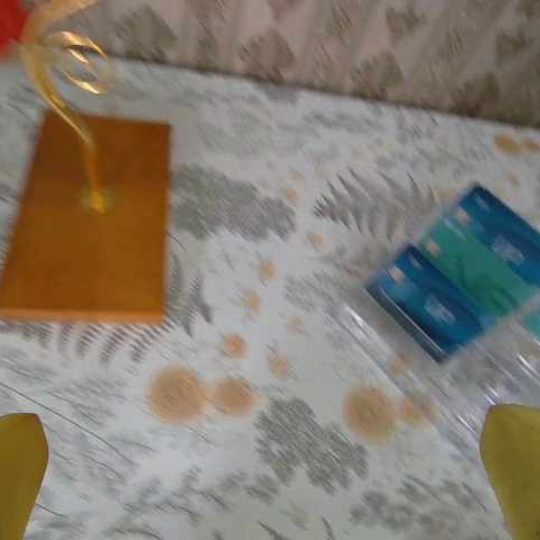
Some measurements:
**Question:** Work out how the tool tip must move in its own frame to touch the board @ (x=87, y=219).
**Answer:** left by 13.9 cm, down by 4.6 cm and forward by 26.8 cm

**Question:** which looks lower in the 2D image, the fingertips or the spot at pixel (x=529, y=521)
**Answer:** the spot at pixel (x=529, y=521)

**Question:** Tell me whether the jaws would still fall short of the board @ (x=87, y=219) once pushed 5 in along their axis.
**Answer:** yes

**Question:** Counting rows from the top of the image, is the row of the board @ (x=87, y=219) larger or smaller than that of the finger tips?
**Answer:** smaller

